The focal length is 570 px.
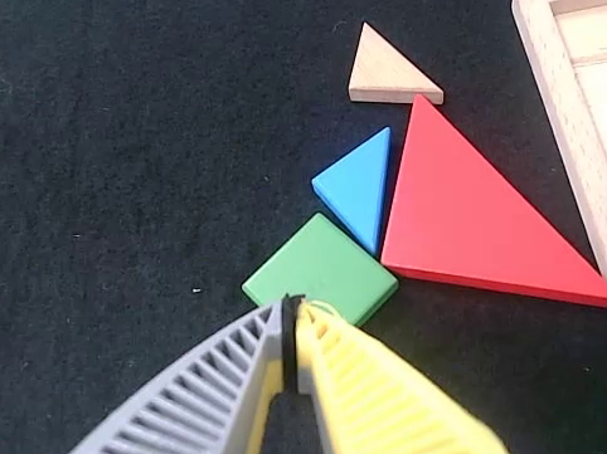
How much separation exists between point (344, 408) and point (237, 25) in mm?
179

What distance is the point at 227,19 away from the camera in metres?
0.236

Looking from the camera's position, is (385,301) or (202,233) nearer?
(385,301)

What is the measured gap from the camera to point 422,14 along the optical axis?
213 millimetres

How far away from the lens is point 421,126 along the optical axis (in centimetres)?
18.6

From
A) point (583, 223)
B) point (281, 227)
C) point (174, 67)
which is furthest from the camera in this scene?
point (174, 67)

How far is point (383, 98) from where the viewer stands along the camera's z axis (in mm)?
199

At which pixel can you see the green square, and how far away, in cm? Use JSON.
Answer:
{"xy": [320, 271], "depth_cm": 17.0}

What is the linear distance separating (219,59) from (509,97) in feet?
0.367

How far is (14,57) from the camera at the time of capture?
0.843 ft

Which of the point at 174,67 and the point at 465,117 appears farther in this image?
the point at 174,67

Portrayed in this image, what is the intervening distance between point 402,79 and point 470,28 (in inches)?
1.39

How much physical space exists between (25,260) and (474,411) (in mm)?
160

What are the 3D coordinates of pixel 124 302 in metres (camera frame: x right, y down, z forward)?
(-0.059, 0.025, 0.192)

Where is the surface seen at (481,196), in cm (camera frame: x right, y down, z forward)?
(5.4, -0.9, 16.9)

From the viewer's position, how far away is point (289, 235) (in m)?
0.187

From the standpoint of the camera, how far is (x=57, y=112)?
236 millimetres

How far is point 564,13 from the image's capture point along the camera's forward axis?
196 mm
